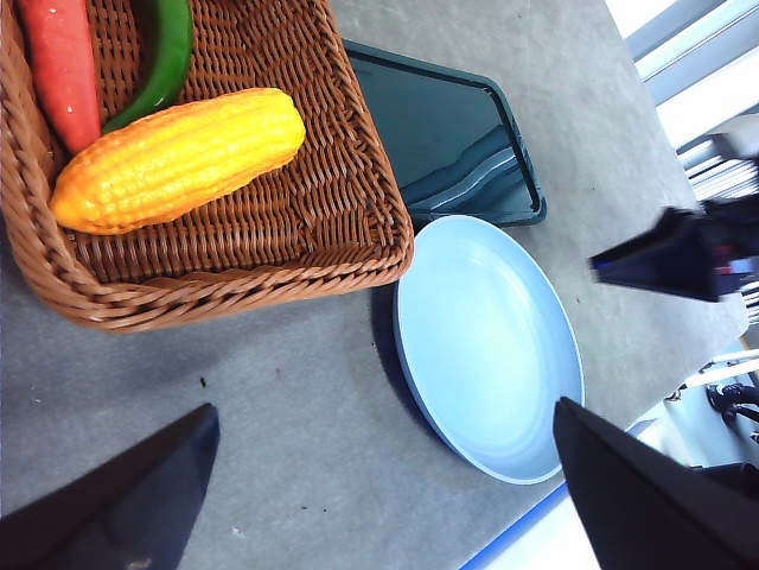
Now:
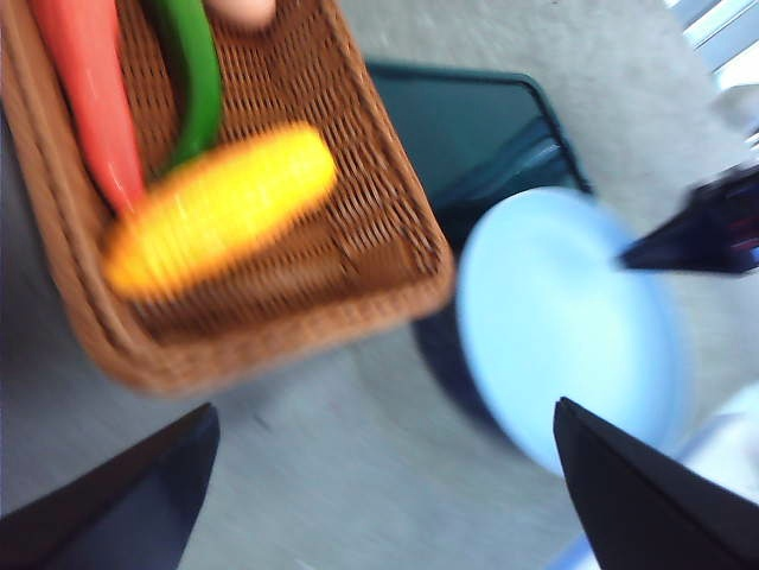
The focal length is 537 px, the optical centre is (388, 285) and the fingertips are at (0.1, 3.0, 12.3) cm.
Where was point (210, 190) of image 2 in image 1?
[172, 132]
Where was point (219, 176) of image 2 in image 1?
[183, 120]
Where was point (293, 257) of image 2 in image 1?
[252, 221]
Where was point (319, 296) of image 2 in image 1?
[276, 262]
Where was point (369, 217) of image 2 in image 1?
[334, 189]
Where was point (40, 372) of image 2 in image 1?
out of view
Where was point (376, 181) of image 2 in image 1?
[344, 152]
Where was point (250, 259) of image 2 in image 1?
[207, 215]
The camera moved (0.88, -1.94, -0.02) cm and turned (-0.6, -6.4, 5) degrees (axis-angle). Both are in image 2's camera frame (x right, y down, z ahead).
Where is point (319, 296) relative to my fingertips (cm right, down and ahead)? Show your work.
Same point in image 1: (276, 262)
Lens distortion: small
Corrected for the turn = (276, 262) rotated by (0.6, 6.4, -5) degrees = (336, 264)
Shift in y = 264 − 296 = -32 px
Pixels from centre = 264 − 285 = -21 px
Depth = (focal length × move down − pixels from centre × move ahead) / shift = (537 × (-1.94) − (-21) × (-0.02)) / (-32) = (-1041.78 − 0.42) / (-32) = -1042.2 / (-32) = 32.6 cm
Right of the camera = (x − centre x) × depth / focal length = (319 − 388) × 32.6 / 537 = -4.2 cm
Down from the camera = (y − centre y) × depth / focal length = (296 − 285) × 32.6 / 537 = 0.7 cm
From the fingertips = (right, down, depth) − fingertips = (-4.2, 0.7, 32.6) − (0.1, 3.0, 12.3) = (-4.3, -2.3, 20.3) cm
Would closing now pinch that exact spot? no
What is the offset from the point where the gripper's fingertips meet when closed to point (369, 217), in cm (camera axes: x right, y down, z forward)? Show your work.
Same point in image 1: (334, 189)
Lens distortion: small
Corrected for the turn = (334, 189) rotated by (0.6, 6.4, -5) degrees = (386, 186)
Shift in y = 186 − 217 = -31 px
Pixels from centre = 186 − 285 = -99 px
Depth = (focal length × move down − pixels from centre × move ahead) / shift = (537 × (-1.94) − (-99) × (-0.02)) / (-31) = (-1041.78 − 1.98) / (-31) = -1043.76 / (-31) = 33.7 cm
Right of the camera = (x − centre x) × depth / focal length = (369 − 388) × 33.7 / 537 = -1.2 cm
Down from the camera = (y − centre y) × depth / focal length = (217 − 285) × 33.7 / 537 = -4.3 cm
From the fingertips = (right, down, depth) − fingertips = (-1.2, -4.3, 33.7) − (0.1, 3.0, 12.3) = (-1.3, -7.3, 21.4) cm
Would closing now pinch that exact spot? no
